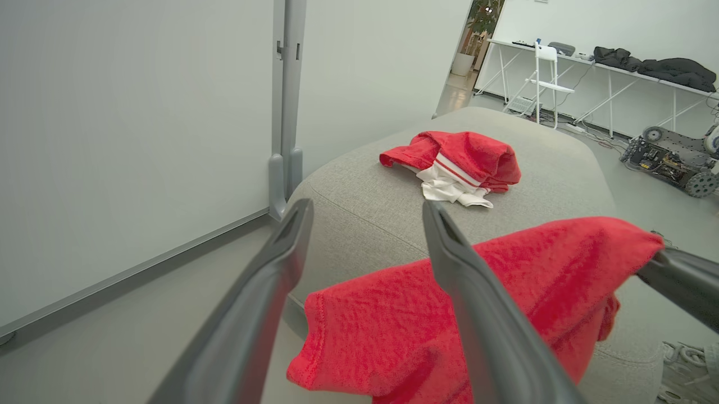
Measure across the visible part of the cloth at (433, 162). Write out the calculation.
True span ≈ 22.0 cm
Endpoints: (381, 154), (519, 177)
Apparent span = √((519 - 381)² + (177 - 154)²) = 140 px
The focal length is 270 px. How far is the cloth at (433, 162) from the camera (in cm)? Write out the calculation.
Distance from the camera = focal length · true span / apparent span = 270 · 22.0 / 140 = 42.4 cm
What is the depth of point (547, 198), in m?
0.466
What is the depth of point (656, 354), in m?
0.274
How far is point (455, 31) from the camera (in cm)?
120.1
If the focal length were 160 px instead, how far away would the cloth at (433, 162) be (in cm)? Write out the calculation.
Distance from the camera = focal length · true span / apparent span = 160 · 22.0 / 140 = 25.1 cm
